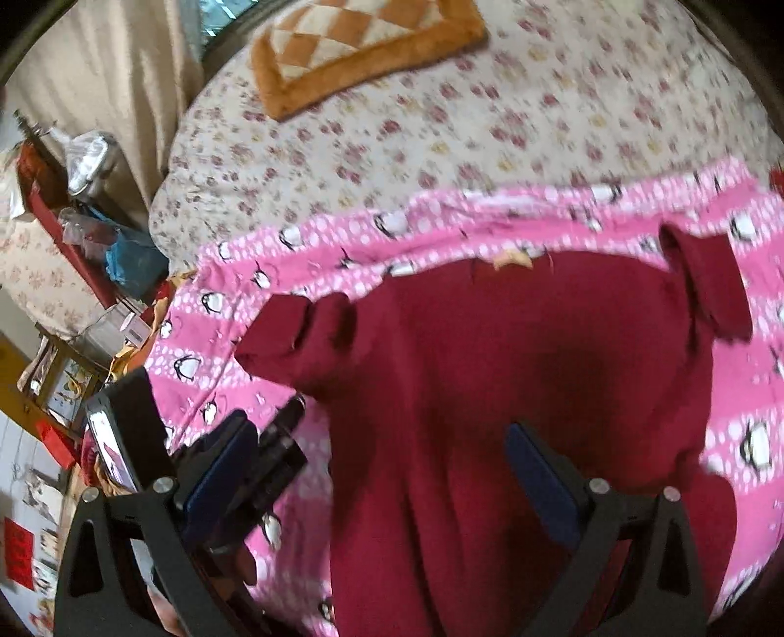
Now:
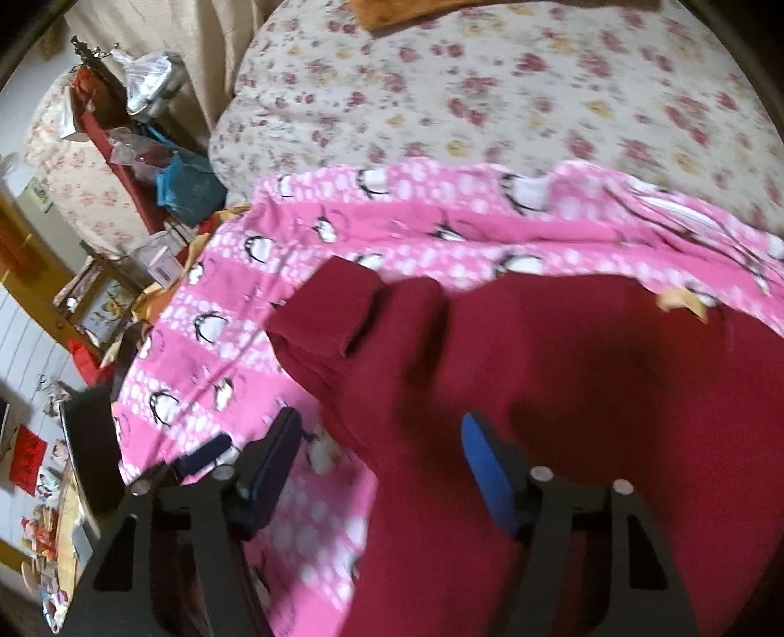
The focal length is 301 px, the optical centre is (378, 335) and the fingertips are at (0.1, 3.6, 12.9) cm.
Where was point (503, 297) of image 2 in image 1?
[389, 292]
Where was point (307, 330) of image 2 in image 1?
[266, 339]
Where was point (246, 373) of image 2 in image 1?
[225, 392]
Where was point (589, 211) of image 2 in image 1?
[438, 223]
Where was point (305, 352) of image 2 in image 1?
[266, 357]
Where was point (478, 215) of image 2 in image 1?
[365, 246]
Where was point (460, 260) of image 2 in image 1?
[359, 279]
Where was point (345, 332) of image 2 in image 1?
[292, 334]
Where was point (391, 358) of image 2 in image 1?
[323, 339]
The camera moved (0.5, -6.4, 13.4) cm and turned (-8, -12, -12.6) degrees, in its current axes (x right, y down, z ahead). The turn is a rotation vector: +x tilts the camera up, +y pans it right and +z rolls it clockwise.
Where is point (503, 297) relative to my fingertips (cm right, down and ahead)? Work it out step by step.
Match in image 1: (389, 292)
Lens distortion: small
Without the rotation = (389, 292) rotated by (8, 12, 12.6) degrees = (469, 257)
Parallax in y = 257 − 297 = -40 px
Pixels from centre = 257 − 335 = -78 px
Depth = (focal length × move down − pixels from centre × move ahead) / parallax = (301 × (-6.4) − (-78) × 13.4) / (-40) = (-1926.4 − (-1045.2)) / (-40) = -881.2 / (-40) = 22.0 cm
Right of the camera ≈ 9.7 cm
Down from the camera ≈ -3.0 cm
Offset = (right, down, depth) − fingertips = (9.7, -3.0, 22.0) − (0.1, 3.6, 12.9) = (9.6, -6.6, 9.1) cm
Between the fingers? no
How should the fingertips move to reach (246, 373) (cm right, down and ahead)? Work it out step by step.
Match in image 1: (225, 392)
Lens distortion: large, but it has little effect on this depth
Without the rotation = (225, 392) rotated by (8, 12, 12.6) degrees = (295, 322)
Parallax in y = 322 − 373 = -51 px
Pixels from centre = 322 − 335 = -13 px
Depth = (focal length × move down − pixels from centre × move ahead) / parallax = (301 × (-6.4) − (-13) × 13.4) / (-51) = (-1926.4 − (-174.2)) / (-51) = -1752.2 / (-51) = 34.4 cm
Right of the camera ≈ -16.3 cm
Down from the camera ≈ 4.7 cm
Offset = (right, down, depth) − fingertips = (-16.3, 4.7, 34.4) − (0.1, 3.6, 12.9) = (-16.4, 1.1, 21.5) cm
Between the fingers? no
